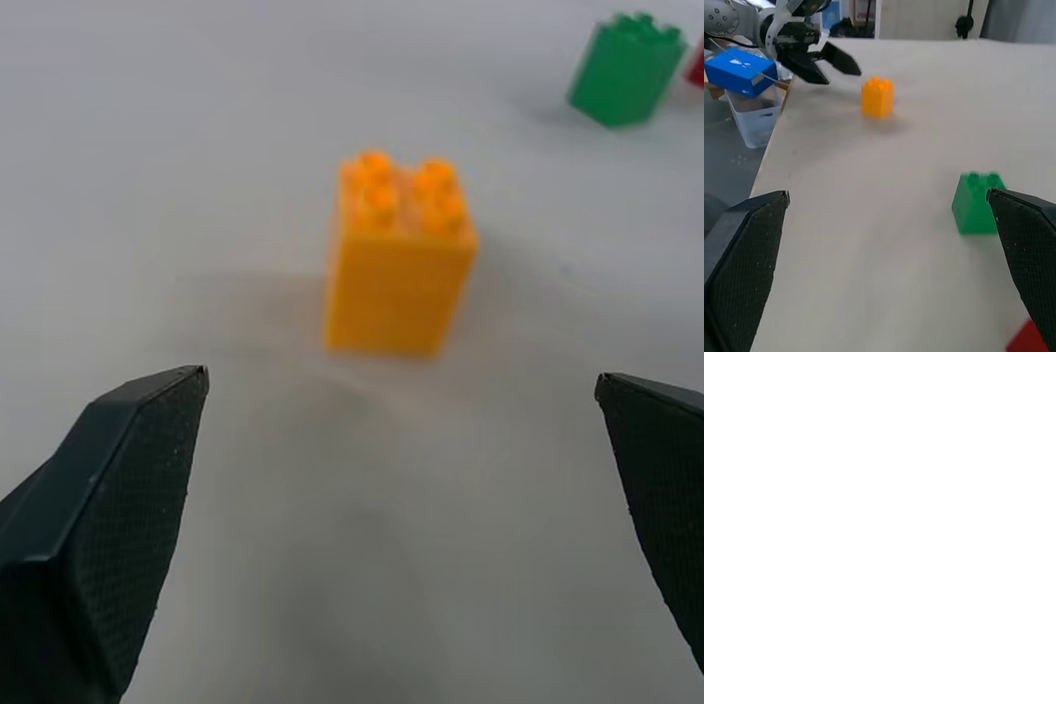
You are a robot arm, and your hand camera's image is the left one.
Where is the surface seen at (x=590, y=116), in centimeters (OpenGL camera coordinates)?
(11.6, 11.6, -27.9)

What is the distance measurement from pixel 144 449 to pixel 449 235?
9.0 centimetres

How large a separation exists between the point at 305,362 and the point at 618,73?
21.5 centimetres

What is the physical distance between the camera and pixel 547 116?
27.6 cm

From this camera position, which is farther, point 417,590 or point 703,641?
point 417,590

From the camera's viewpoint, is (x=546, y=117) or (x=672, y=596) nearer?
(x=672, y=596)

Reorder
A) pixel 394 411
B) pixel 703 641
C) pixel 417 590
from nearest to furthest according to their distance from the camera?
pixel 703 641 → pixel 417 590 → pixel 394 411

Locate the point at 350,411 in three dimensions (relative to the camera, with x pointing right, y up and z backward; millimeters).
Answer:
(0, -15, -148)

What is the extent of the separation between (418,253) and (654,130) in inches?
8.42

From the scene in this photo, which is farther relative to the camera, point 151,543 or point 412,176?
point 412,176

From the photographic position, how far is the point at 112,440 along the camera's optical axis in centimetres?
6.8

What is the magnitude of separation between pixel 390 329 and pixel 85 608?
0.349 feet

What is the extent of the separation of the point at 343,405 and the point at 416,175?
62 mm

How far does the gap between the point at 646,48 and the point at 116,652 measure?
0.962ft

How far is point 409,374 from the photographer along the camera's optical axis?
0.158 meters

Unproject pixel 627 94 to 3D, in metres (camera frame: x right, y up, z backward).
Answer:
(0.127, 0.119, -0.264)

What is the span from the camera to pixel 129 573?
2.70 inches

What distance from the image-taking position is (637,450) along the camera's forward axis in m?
0.087

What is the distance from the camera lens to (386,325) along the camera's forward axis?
0.500 ft

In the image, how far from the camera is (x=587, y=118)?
27.9 cm

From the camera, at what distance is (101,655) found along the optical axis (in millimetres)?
62

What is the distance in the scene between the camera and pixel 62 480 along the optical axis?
62 millimetres

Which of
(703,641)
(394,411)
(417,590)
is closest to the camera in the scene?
(703,641)
